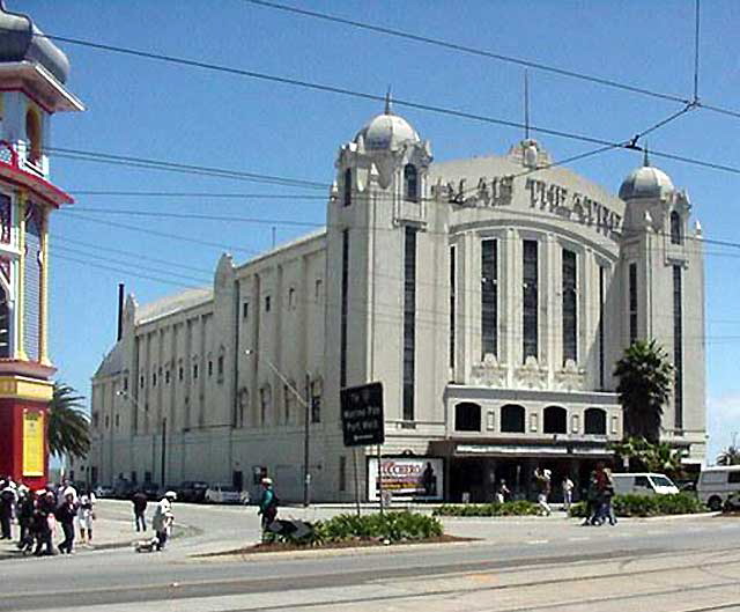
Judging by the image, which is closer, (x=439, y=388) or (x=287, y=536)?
(x=287, y=536)

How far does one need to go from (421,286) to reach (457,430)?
8.51 m

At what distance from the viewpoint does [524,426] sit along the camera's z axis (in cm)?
7881

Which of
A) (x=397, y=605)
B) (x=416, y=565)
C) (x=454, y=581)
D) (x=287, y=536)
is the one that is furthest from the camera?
(x=287, y=536)

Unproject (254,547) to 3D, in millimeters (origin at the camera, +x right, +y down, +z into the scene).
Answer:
(-2646, 5557, 30703)

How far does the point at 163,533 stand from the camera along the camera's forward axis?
33406mm

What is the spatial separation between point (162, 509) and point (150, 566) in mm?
6658

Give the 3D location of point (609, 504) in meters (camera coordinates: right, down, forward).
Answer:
(7.69, 6.37, 42.78)

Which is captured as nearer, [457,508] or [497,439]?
[457,508]

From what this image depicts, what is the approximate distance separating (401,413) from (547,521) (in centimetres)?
2753

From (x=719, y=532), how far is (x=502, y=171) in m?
44.7

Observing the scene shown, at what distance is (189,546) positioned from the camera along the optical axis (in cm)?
3550

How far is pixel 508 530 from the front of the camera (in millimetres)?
40438

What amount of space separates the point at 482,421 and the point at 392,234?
480 inches

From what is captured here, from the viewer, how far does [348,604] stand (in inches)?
728

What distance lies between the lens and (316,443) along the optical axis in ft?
255

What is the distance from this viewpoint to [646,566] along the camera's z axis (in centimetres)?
2506

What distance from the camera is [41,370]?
48.6 m

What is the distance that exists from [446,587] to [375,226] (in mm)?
53746

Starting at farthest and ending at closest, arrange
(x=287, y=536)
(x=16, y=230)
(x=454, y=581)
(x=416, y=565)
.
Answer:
(x=16, y=230), (x=287, y=536), (x=416, y=565), (x=454, y=581)

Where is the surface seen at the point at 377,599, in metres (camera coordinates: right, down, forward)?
(0.11, 4.21, 19.16)

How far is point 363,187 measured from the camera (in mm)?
75188
